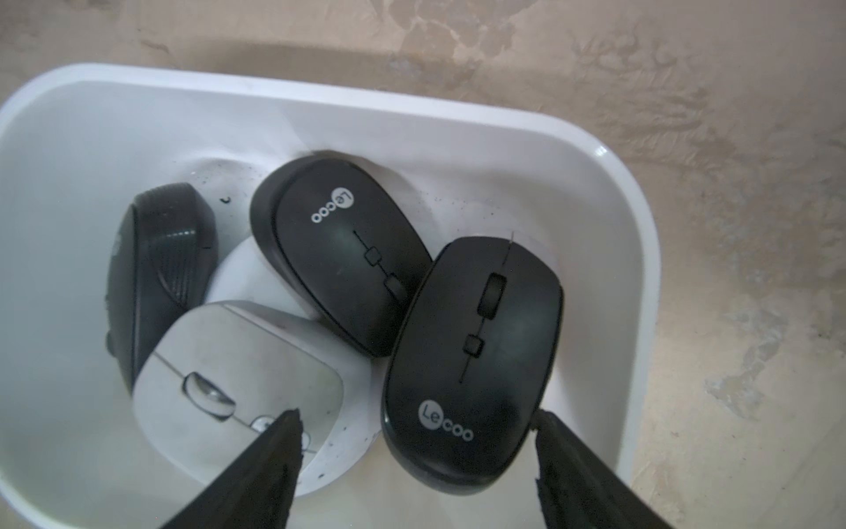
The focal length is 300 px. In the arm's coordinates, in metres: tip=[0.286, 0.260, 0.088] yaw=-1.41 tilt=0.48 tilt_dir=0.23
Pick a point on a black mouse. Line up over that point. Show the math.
Black mouse: at (475, 362)
Where the gripper would land: (421, 414)
Offset right in the image ≈ 0.020 m
Offset up in the image ≈ 0.017 m
Image right, in the arm's axes = (cos(yaw), sin(yaw)) = (cos(-1.41), sin(-1.41)) = (0.160, -0.987)
Image up, in the arm's axes = (-sin(yaw), cos(yaw)) = (0.987, 0.160)
Move = offset right × image right + offset up × image up = 0.020 × (0.160, -0.987) + 0.017 × (0.987, 0.160) = (0.020, -0.017) m
Goal = tip + move = (0.286, 0.260) + (0.020, -0.017) = (0.306, 0.243) m
Distance to move = √(0.020² + (-0.017)²) = 0.026 m
Lined up to begin with (within 0.02 m)? 0.026 ≥ 0.02, so no
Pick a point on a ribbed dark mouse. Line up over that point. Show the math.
Ribbed dark mouse: at (161, 256)
Where the gripper would land: (421, 414)
Offset right in the image ≈ -0.114 m
Offset up in the image ≈ 0.053 m
Image right, in the arm's axes = (cos(yaw), sin(yaw)) = (cos(-1.41), sin(-1.41)) = (0.160, -0.987)
Image up, in the arm's axes = (-sin(yaw), cos(yaw)) = (0.987, 0.160)
Move = offset right × image right + offset up × image up = -0.114 × (0.160, -0.987) + 0.053 × (0.987, 0.160) = (0.034, 0.121) m
Goal = tip + move = (0.286, 0.260) + (0.034, 0.121) = (0.320, 0.381) m
Distance to move = √(0.034² + 0.121²) = 0.126 m
Lined up to begin with (within 0.02 m)? 0.126 ≥ 0.02, so no
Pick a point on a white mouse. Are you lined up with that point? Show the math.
White mouse: at (229, 375)
Where the gripper would land: (421, 414)
Offset right in the image ≈ -0.074 m
Offset up in the image ≈ 0.010 m
Image right, in the arm's axes = (cos(yaw), sin(yaw)) = (cos(-1.41), sin(-1.41)) = (0.160, -0.987)
Image up, in the arm's axes = (-sin(yaw), cos(yaw)) = (0.987, 0.160)
Move = offset right × image right + offset up × image up = -0.074 × (0.160, -0.987) + 0.010 × (0.987, 0.160) = (-0.002, 0.075) m
Goal = tip + move = (0.286, 0.260) + (-0.002, 0.075) = (0.284, 0.335) m
Distance to move = √((-0.002)² + 0.075²) = 0.075 m
Lined up (within 0.02 m)? 0.075 ≥ 0.02, so no
